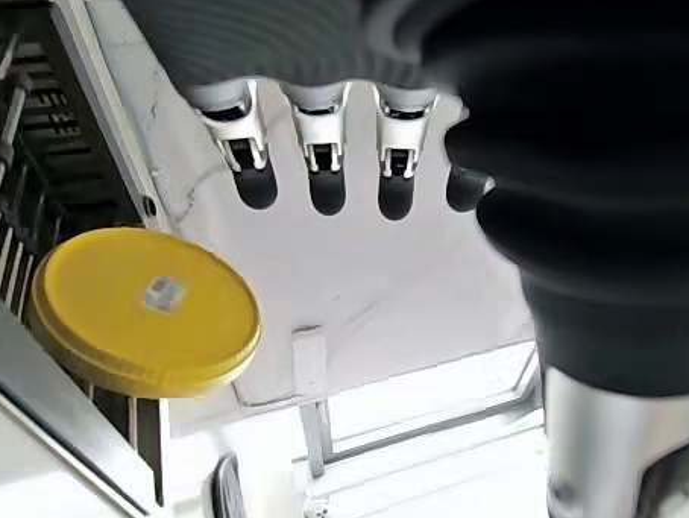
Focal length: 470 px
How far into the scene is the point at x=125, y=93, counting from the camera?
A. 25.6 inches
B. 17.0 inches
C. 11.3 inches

A. 25.6 inches

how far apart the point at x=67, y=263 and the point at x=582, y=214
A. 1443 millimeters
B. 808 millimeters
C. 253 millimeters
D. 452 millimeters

D. 452 millimeters

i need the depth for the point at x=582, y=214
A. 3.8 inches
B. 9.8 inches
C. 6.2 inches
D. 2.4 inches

D. 2.4 inches

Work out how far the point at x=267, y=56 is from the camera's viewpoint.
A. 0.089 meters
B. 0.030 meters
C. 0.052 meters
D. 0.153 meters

A. 0.089 meters

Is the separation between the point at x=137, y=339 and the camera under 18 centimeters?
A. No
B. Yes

A. No

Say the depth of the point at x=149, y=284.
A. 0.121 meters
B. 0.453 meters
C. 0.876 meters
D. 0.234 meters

B. 0.453 meters

